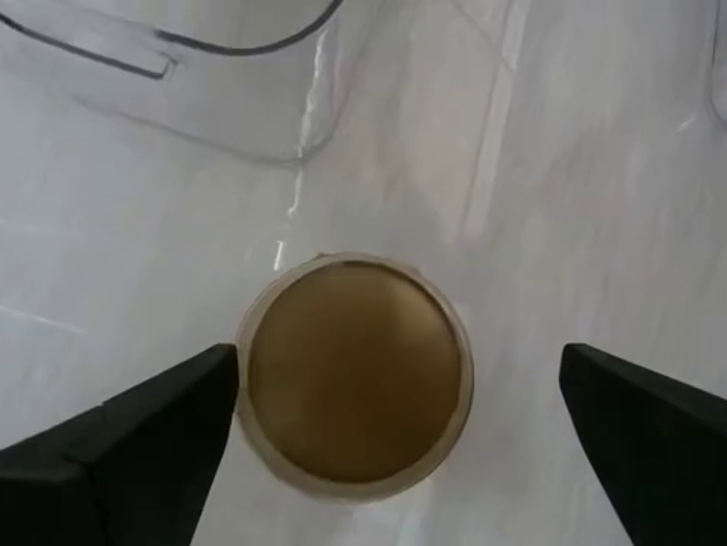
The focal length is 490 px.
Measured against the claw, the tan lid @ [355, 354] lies left.
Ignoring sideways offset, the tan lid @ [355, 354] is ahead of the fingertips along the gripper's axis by 0.01 m.
